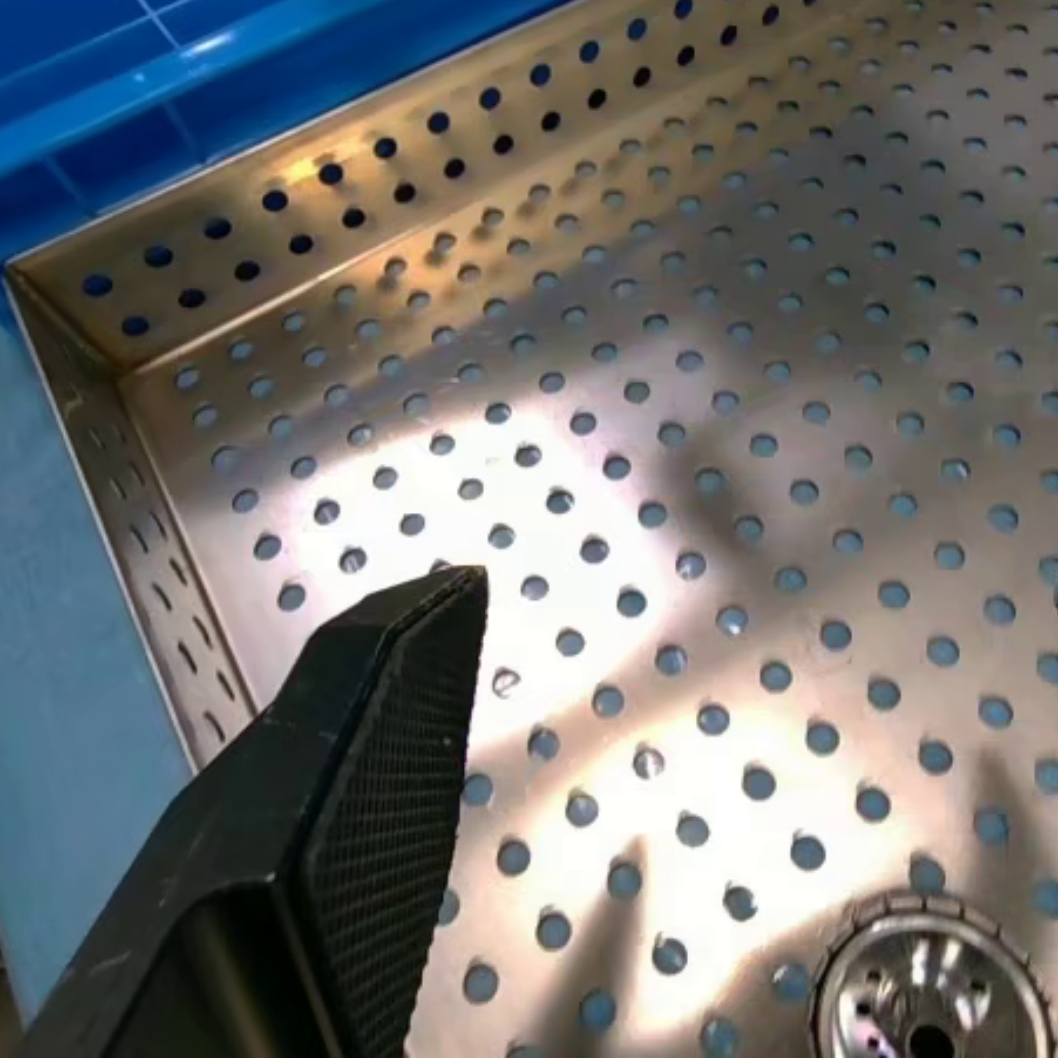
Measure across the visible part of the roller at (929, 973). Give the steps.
True span: about 3.2 cm
Edge pixels: (819, 973), (1031, 973)
Span in pixels = 1031 - 819 = 212 px
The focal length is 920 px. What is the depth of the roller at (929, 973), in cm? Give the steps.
Distance = focal length * true span / span in pixels = 920 * 3.2 / 212 = 13.9 cm
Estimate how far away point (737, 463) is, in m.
0.204
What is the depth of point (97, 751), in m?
0.163
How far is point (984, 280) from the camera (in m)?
0.222
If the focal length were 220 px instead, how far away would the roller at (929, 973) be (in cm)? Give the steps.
Distance = focal length * true span / span in pixels = 220 * 3.2 / 212 = 3.3 cm
